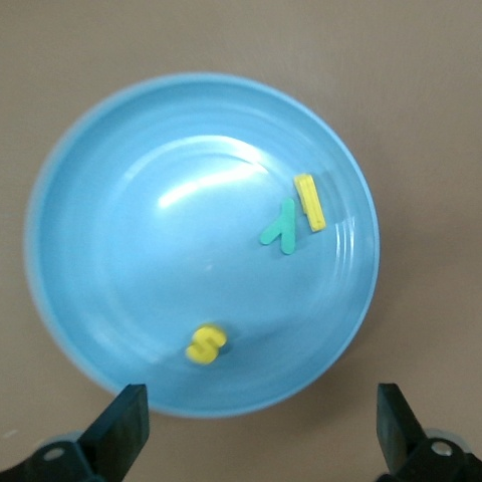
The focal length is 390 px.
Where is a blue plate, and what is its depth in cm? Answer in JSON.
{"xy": [157, 196], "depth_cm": 23.3}
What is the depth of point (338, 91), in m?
0.24
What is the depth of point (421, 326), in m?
0.26
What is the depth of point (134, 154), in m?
0.23
